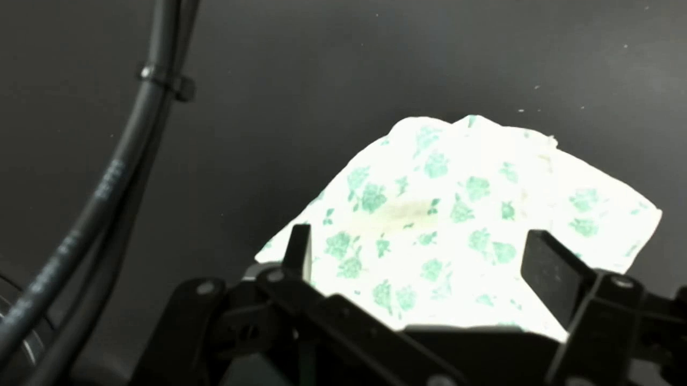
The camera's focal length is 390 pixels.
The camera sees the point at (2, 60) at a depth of twenty-six centimetres.
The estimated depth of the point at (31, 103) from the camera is twenty-six centimetres.
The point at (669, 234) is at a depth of twenty centimetres.
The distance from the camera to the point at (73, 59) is twenty-five centimetres.
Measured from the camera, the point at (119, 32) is twenty-four centimetres away.
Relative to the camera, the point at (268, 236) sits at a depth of twenty-five centimetres.
